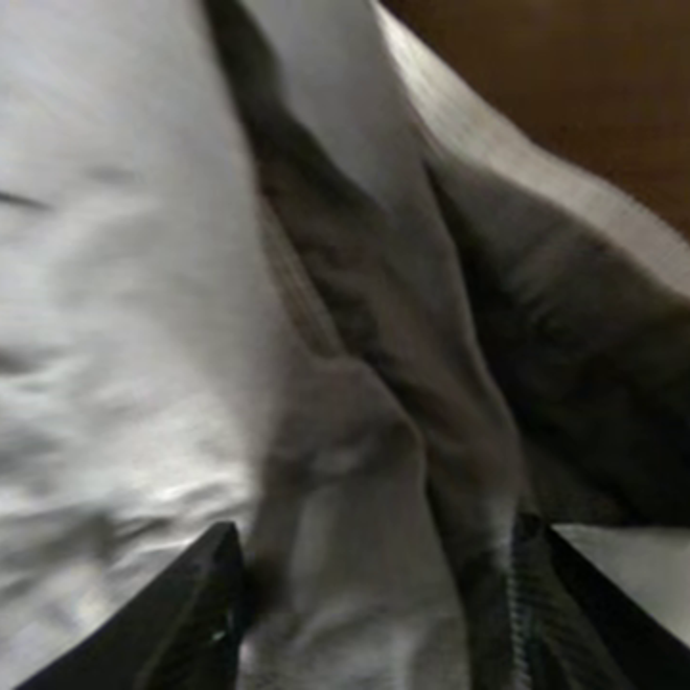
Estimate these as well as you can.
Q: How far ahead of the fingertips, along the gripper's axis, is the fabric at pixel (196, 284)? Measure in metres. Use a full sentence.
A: The along-axis distance from the fingertips to the fabric at pixel (196, 284) works out to 0.028 m.
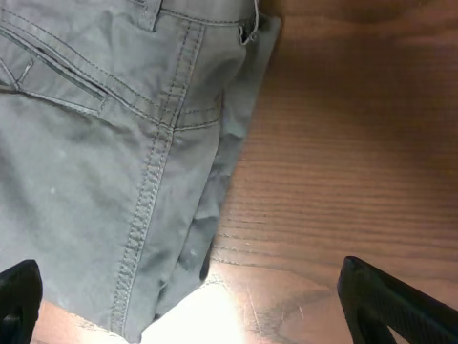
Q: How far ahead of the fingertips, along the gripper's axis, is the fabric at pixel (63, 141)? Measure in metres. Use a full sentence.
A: The along-axis distance from the fingertips to the fabric at pixel (63, 141) works out to 0.143 m.
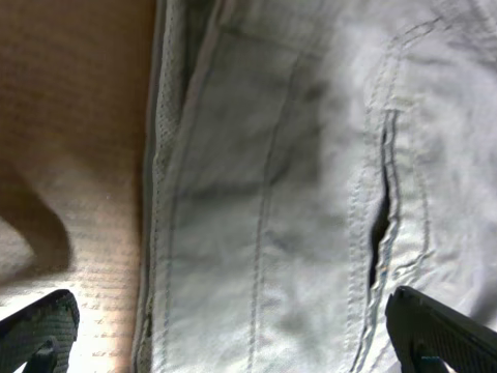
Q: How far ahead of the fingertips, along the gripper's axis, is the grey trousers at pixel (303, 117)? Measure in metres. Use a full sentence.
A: The along-axis distance from the fingertips to the grey trousers at pixel (303, 117) works out to 0.068 m.
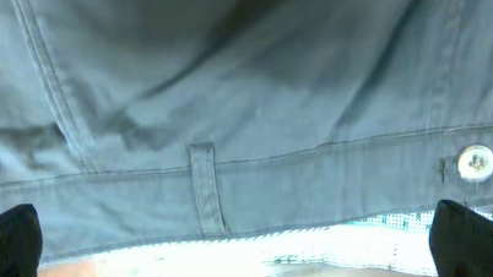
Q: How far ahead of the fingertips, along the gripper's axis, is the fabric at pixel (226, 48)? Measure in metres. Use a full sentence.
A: The along-axis distance from the fingertips to the fabric at pixel (226, 48) works out to 0.096 m.
